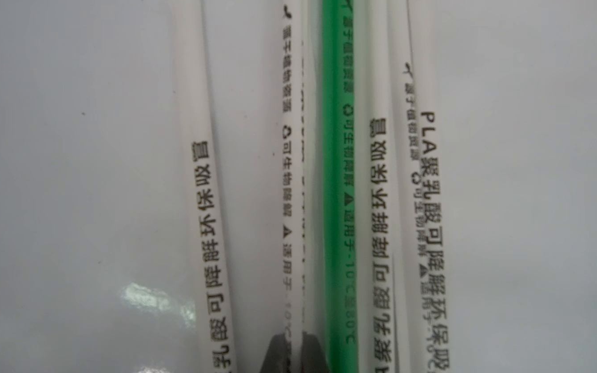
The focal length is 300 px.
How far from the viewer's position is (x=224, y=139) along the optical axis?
100mm

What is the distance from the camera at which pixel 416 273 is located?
100 millimetres

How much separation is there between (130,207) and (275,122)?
0.175ft

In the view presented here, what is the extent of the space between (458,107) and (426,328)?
0.075 metres

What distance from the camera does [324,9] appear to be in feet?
0.343

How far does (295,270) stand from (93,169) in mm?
71

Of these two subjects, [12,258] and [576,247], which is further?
[576,247]

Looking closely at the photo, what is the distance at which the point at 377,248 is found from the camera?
0.322 feet

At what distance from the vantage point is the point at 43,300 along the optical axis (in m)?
0.089

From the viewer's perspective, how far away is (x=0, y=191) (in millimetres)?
90

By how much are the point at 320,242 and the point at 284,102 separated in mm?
46

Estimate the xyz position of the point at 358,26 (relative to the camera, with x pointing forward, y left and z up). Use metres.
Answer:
(0.106, -0.021, 0.053)

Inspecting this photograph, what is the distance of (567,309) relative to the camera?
0.357 ft

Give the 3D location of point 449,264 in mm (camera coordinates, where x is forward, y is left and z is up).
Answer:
(105, -53, -26)

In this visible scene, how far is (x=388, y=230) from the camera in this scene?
9.9 centimetres

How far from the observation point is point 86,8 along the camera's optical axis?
98 millimetres

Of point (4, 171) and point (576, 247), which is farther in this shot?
point (576, 247)

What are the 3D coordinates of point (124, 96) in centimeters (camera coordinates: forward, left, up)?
(9.7, 5.7, 2.8)

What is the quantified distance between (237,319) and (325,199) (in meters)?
0.046
